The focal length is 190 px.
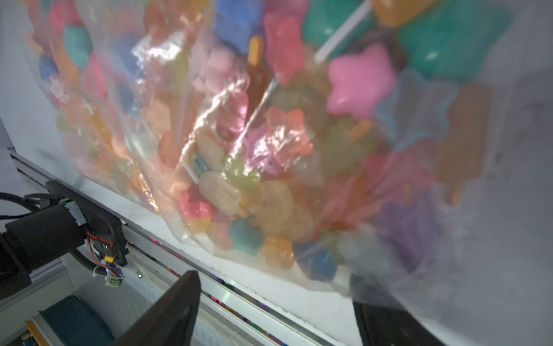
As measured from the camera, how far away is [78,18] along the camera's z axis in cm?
12.3

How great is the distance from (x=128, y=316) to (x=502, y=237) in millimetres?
526

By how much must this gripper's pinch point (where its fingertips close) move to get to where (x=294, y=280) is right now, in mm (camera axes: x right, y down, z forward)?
(13, 14, 26)

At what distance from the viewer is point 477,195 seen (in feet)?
0.226

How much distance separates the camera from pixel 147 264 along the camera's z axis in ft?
0.808

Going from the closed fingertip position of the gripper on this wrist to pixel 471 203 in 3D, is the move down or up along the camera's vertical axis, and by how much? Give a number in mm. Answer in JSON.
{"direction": "up", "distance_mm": 39}

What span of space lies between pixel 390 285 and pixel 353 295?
0.058 ft

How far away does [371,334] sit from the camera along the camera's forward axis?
0.080 meters

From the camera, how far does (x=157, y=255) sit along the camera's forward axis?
0.731 feet

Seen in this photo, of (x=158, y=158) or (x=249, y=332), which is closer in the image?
(x=158, y=158)

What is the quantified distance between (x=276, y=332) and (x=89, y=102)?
0.221m

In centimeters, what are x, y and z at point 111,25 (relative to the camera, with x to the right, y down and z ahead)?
(-8.9, -7.3, 10.6)

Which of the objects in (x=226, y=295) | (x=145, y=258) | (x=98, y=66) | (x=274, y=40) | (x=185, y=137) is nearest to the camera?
(x=274, y=40)

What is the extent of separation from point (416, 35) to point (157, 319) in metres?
0.114

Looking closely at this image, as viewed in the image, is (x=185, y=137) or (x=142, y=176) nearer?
(x=185, y=137)

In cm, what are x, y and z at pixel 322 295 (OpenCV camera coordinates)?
(3.1, 7.3, 12.0)

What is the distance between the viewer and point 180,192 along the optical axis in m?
0.124

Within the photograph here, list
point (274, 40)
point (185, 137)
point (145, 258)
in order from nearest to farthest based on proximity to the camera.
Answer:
1. point (274, 40)
2. point (185, 137)
3. point (145, 258)

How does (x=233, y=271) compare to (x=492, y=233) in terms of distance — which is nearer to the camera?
(x=492, y=233)

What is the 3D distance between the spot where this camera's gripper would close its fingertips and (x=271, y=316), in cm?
8.5

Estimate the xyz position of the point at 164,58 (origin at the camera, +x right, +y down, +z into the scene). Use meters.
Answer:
(-0.050, -0.047, 0.089)

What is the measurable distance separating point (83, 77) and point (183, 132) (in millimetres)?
104

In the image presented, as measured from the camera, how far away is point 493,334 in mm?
81

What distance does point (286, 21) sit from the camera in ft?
0.198

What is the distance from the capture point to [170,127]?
10.6 centimetres

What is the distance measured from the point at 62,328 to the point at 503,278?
2.699ft

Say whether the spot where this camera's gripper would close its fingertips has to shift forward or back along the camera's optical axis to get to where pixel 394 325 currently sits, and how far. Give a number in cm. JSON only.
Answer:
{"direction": "back", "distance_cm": 3.2}
